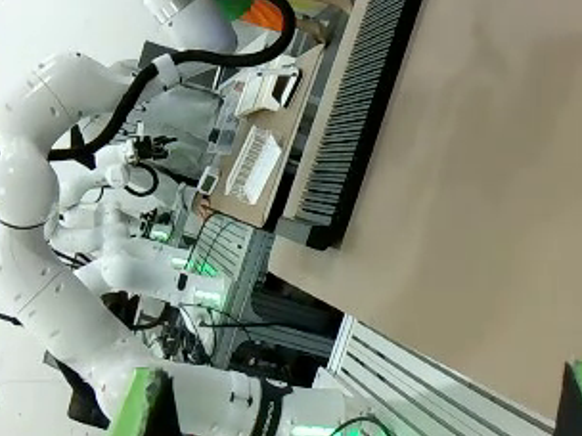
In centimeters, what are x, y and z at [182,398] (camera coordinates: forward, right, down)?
(99.2, -16.2, 26.7)

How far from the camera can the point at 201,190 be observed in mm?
3039

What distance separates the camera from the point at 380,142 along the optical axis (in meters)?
0.933

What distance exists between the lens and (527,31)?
0.645m

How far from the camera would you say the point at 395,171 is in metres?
0.860

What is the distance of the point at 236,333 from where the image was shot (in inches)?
84.36

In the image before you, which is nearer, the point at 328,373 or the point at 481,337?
the point at 481,337

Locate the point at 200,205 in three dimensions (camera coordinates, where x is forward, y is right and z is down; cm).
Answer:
(298.3, -39.6, -5.2)

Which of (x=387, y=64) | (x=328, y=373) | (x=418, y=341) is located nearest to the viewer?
(x=418, y=341)

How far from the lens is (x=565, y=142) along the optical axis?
53.5 cm

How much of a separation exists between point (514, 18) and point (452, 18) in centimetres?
15.8

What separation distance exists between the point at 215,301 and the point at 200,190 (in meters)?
1.016

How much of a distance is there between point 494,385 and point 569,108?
0.239 m

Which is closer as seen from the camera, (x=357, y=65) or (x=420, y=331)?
(x=420, y=331)

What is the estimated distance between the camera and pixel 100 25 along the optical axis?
16.964ft

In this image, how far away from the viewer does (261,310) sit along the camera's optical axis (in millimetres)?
2266

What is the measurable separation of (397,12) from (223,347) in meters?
1.411

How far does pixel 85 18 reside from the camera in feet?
16.762

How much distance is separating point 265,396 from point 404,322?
1.360ft

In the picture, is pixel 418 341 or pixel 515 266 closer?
pixel 515 266

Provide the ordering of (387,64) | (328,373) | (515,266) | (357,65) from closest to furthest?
(515,266)
(387,64)
(357,65)
(328,373)

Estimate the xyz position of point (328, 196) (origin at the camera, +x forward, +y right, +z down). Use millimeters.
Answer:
(981, 53, -31)

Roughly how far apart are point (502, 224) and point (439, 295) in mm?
106
